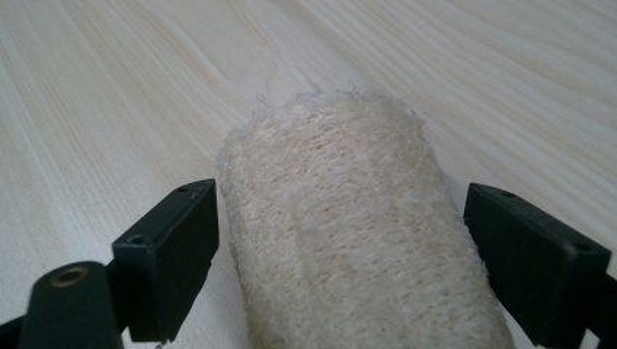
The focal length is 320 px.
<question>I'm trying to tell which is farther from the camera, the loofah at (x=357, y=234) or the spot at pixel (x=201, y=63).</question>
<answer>The spot at pixel (x=201, y=63).</answer>
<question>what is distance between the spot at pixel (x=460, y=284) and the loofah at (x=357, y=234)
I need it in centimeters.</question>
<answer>2.3 cm.</answer>
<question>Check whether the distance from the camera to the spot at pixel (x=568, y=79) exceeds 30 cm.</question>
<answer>No.</answer>
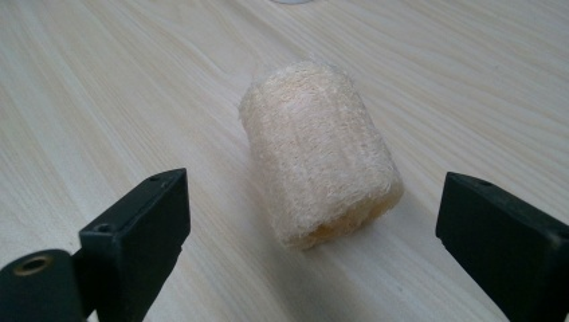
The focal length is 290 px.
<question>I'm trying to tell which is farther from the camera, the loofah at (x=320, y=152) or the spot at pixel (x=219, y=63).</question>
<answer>The spot at pixel (x=219, y=63).</answer>
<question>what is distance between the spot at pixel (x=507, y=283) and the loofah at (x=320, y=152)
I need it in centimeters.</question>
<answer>6.8 cm.</answer>
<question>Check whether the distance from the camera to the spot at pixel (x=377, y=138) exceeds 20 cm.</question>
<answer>No.</answer>
